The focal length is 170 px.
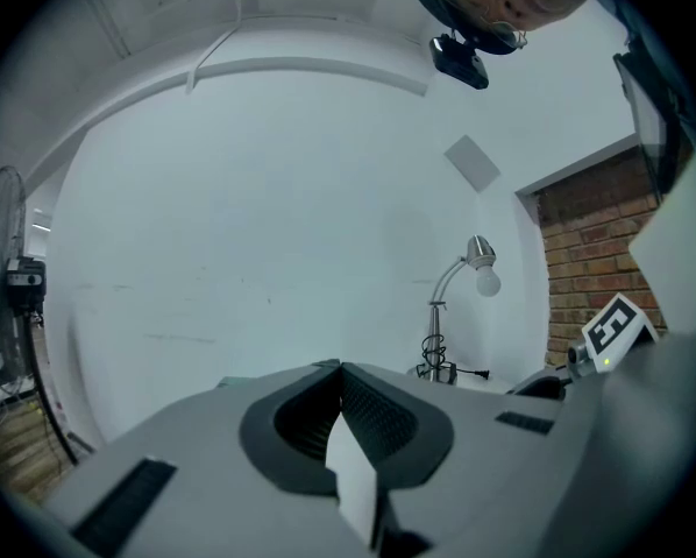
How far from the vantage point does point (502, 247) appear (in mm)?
560

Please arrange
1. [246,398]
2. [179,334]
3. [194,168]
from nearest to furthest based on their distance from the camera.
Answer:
[246,398] → [179,334] → [194,168]

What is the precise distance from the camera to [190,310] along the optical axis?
0.385m

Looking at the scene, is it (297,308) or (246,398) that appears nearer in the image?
(246,398)

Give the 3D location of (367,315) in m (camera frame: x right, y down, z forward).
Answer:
(0.055, 0.102, 0.490)

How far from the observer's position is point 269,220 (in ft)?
1.487

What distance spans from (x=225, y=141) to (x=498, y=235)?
107.2 cm

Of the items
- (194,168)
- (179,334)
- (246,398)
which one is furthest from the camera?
(194,168)

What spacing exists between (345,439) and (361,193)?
66.6cm

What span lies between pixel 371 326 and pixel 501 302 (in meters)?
0.531

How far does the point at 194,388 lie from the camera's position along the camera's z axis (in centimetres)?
36.2

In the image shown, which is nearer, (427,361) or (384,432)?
(384,432)

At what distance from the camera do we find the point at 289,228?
1.520 feet

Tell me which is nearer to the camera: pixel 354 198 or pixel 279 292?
pixel 279 292

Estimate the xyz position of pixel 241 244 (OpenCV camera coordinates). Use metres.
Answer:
(-0.291, -0.097, 0.432)

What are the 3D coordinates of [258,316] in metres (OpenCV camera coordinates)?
(-0.235, 0.099, 0.427)

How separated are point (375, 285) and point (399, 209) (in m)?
0.269

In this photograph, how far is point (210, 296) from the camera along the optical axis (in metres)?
0.402

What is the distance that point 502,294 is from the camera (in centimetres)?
55.8

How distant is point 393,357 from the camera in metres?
0.497

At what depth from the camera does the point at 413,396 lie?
6.6cm

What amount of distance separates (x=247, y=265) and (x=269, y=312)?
5.60 inches

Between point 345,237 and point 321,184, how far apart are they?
182mm
